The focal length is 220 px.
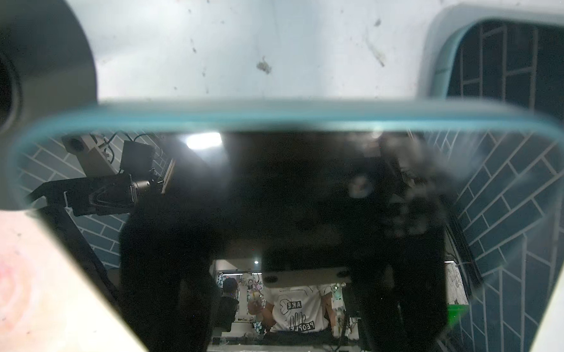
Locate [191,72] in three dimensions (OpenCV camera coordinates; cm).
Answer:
(-3.2, -3.4, 7.9)

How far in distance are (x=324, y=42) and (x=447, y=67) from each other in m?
0.043

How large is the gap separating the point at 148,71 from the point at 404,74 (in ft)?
0.307

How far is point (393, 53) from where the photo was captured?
0.081m

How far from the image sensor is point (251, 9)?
7.7cm

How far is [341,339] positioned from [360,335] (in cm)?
1.6

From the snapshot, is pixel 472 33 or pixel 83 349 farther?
pixel 83 349

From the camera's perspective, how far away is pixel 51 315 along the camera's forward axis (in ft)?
0.306

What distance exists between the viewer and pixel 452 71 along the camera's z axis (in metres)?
0.073

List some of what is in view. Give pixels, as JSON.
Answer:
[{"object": "teal phone", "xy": [506, 199]}]

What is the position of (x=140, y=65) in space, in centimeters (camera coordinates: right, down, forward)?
(-5.0, -3.6, 7.8)

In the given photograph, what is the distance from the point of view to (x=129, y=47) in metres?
0.077

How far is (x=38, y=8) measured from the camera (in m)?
0.074

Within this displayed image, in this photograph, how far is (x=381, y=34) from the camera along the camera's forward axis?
0.261 feet

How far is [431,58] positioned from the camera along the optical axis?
8.2 cm

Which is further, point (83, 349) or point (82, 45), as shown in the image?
point (83, 349)

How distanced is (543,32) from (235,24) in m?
0.104
